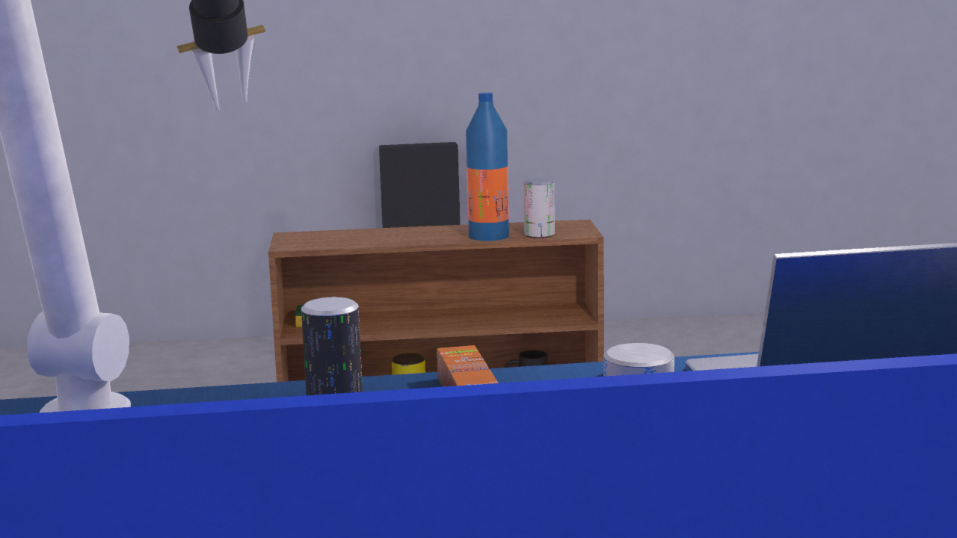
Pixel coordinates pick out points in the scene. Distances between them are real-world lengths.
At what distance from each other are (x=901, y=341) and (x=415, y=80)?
137.29 inches

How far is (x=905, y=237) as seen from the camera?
5.088 m

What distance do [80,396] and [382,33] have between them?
11.092ft

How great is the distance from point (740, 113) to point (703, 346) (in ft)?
2.821

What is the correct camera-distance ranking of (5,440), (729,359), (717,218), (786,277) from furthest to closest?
(717,218) → (729,359) → (786,277) → (5,440)

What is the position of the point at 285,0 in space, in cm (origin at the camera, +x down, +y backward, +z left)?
(-91.8, -468.9, 65.7)

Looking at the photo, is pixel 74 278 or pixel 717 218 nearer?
pixel 74 278

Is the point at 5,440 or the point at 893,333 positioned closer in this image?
the point at 5,440

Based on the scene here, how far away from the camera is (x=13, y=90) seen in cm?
136.3

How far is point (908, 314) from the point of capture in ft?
4.703

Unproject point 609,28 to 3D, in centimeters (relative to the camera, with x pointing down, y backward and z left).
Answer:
(-84.1, -480.5, -45.9)

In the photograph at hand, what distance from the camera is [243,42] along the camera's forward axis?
1.732 meters

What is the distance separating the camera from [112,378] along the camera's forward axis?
151.1 centimetres

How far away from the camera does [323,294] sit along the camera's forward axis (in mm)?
3112

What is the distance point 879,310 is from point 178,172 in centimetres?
370.4

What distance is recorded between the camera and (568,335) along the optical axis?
3.185 metres

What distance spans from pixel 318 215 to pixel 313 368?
333.9cm

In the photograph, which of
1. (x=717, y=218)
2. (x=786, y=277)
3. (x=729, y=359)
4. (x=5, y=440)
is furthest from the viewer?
(x=717, y=218)

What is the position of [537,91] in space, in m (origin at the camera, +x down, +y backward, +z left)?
(-0.626, -4.839, -0.209)

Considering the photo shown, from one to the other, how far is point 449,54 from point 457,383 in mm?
3342

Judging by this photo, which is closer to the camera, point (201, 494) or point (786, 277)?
point (201, 494)

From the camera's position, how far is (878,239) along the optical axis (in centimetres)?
508.1

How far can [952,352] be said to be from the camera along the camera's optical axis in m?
1.469
